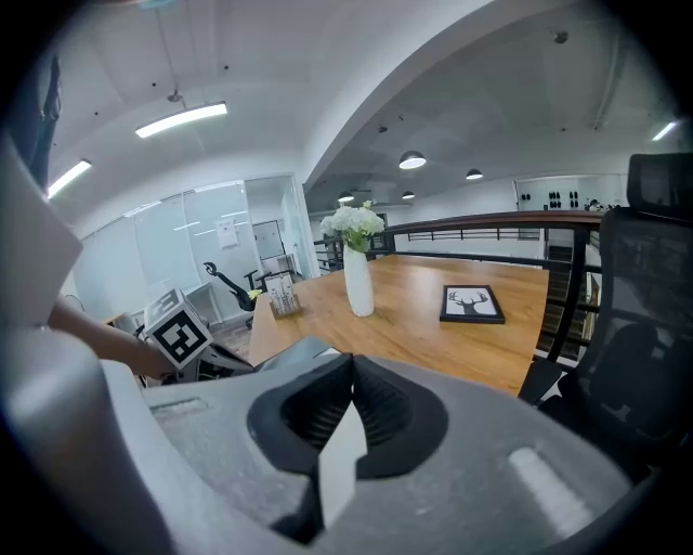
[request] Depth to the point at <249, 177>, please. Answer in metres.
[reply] 2.43 m
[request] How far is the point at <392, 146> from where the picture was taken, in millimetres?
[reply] 3460 mm
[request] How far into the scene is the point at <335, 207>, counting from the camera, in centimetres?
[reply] 523 cm
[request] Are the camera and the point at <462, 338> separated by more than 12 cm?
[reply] Yes
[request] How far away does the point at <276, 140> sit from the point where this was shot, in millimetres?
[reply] 2442 mm
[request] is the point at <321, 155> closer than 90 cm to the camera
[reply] No
